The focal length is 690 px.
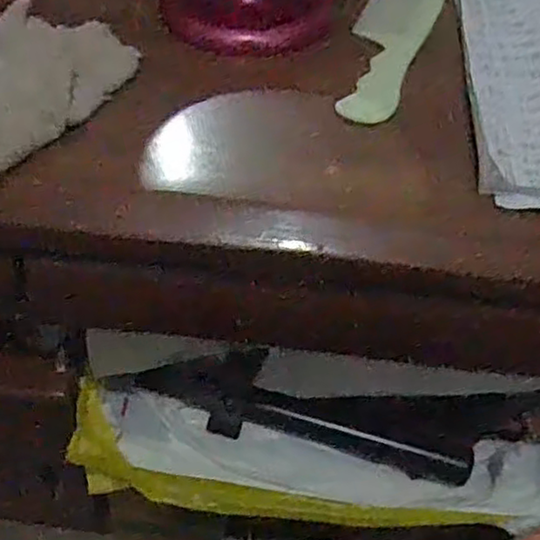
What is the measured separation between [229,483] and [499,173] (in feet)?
1.17

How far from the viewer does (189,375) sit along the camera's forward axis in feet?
2.08

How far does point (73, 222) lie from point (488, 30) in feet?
1.06

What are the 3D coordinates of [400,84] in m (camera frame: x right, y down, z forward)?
(0.081, -0.117, 0.487)

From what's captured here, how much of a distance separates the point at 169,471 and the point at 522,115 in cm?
39.3

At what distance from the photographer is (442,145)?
17.69 inches

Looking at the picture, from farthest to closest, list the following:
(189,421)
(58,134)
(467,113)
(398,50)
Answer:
(189,421) > (398,50) > (467,113) > (58,134)

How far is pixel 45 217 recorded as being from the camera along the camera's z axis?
41.0 cm

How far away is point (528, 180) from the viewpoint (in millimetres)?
424

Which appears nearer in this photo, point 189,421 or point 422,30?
point 422,30

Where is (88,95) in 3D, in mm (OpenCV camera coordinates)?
(-115, -107, 441)

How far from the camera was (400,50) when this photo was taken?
51.3 centimetres

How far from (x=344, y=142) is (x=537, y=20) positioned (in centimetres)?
20.1

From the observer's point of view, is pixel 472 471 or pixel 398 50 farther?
pixel 472 471

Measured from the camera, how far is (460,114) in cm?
46.8

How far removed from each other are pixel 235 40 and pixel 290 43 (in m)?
0.04

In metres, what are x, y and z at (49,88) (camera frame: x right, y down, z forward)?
(-0.136, -0.110, 0.429)

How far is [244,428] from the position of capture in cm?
64.2

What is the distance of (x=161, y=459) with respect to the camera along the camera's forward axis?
611mm

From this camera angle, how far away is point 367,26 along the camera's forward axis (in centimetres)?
53.5

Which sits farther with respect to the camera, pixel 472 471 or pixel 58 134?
pixel 472 471

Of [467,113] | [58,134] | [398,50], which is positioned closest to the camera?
[58,134]

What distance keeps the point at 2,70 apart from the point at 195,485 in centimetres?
38.2
